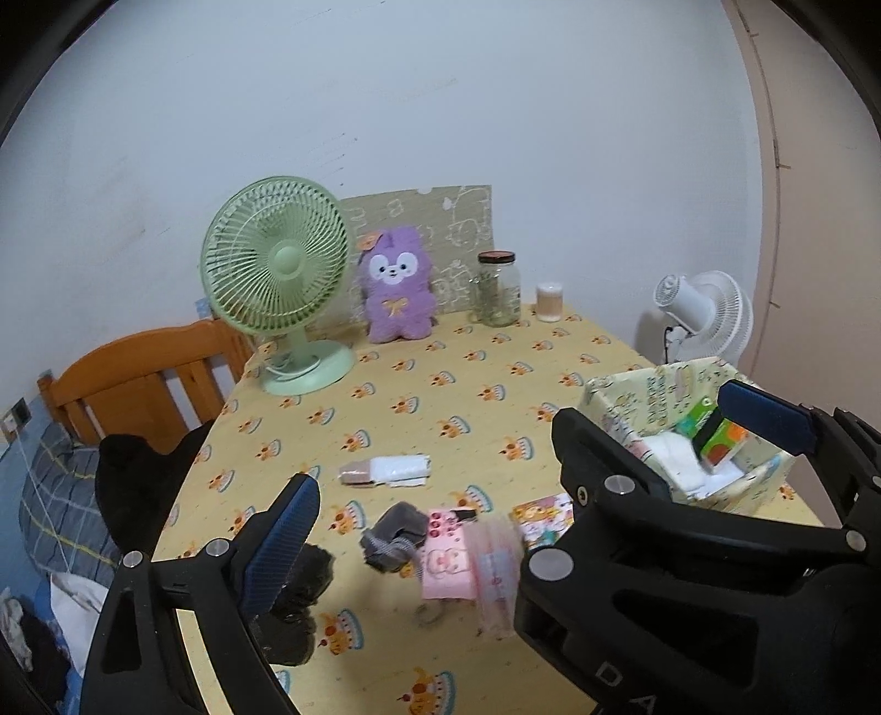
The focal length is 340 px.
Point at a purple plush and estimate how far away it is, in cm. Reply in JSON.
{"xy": [396, 264], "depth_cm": 59.0}
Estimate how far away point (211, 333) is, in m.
0.612
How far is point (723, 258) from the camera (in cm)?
78.2
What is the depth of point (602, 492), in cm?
6.3
